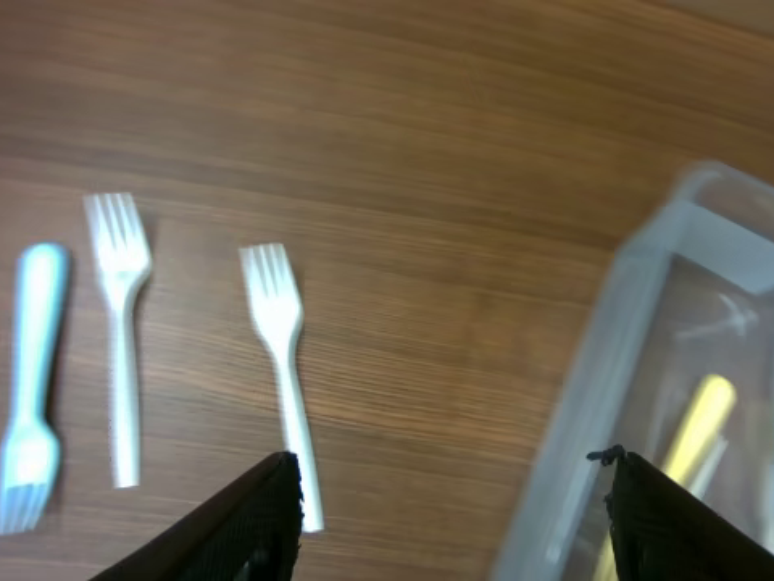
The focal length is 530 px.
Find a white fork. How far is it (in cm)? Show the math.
Pixel: (121, 250)
Edges: (114, 194), (140, 445)
Span in pixels = √((140 − 114)² + (445 − 194)²) = 252 px
True span ≈ 15.5 cm
Depth = focal length × true span / span in pixels = 530 × 15.5 / 252 = 32.6 cm
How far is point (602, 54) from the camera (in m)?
0.419
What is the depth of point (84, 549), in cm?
27.7
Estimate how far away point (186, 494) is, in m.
0.292
